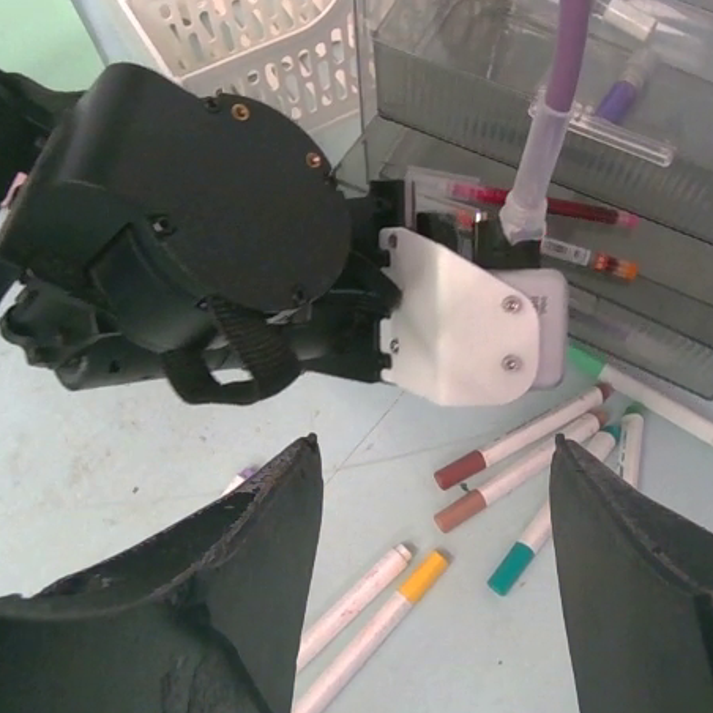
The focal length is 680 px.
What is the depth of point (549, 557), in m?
0.394
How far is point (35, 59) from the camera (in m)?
0.503
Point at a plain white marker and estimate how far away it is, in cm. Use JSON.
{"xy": [393, 563], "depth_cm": 37.8}
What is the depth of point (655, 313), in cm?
40.3
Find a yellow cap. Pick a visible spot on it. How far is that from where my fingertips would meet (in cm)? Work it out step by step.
Where the fingertips would meet: at (435, 451), depth ≈ 14.9 cm
Yellow cap: at (434, 563), depth ≈ 38.0 cm
Forward = object depth − fingertip depth = 38.0 − 14.9 = 23.1 cm
Right of the fingertips ≈ -0.3 cm
Down from the fingertips ≈ 8.9 cm
Straight-line distance = √(forward² + right² + down²) = √(23.1² + (-0.3)² + 8.9²) = 24.8 cm
